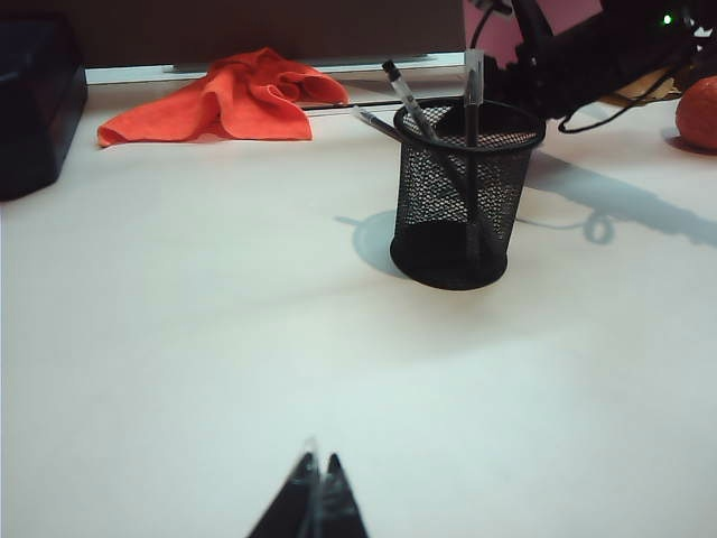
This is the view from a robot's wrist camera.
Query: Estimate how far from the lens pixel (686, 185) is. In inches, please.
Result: 18.5 inches.
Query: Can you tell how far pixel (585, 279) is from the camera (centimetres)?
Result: 34.8 centimetres.
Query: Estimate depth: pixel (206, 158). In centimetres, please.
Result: 47.4 centimetres.
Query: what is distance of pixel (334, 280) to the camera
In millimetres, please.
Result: 337 millimetres.
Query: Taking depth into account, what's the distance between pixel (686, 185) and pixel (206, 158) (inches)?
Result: 17.4 inches.
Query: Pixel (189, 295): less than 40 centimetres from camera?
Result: Yes.
